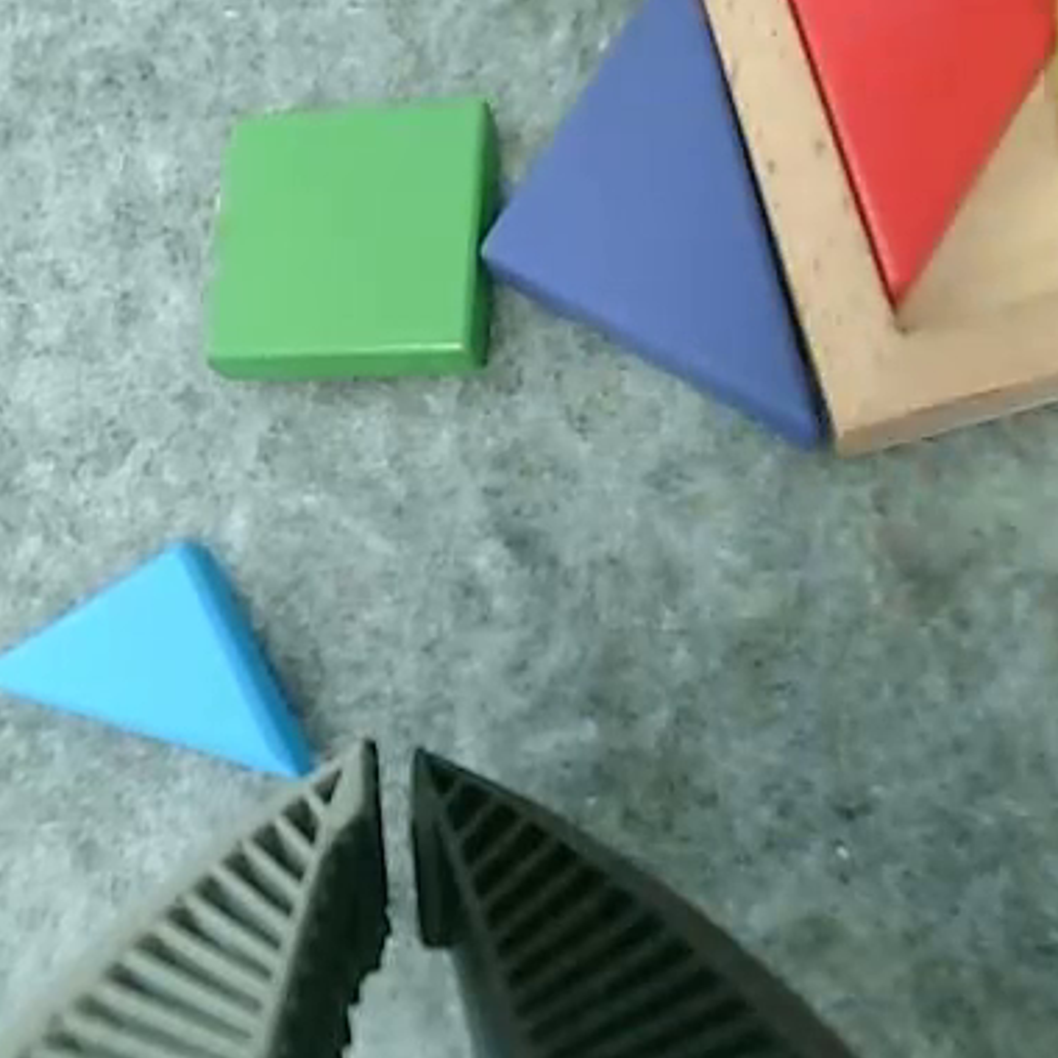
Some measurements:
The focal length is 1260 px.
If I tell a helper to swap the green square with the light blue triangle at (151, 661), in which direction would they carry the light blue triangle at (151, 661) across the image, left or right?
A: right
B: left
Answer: A
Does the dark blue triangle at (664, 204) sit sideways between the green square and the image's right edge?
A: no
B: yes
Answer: B
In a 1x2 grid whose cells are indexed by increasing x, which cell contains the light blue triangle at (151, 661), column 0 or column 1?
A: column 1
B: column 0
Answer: B
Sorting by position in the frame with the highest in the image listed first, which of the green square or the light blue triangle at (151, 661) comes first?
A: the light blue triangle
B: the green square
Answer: B
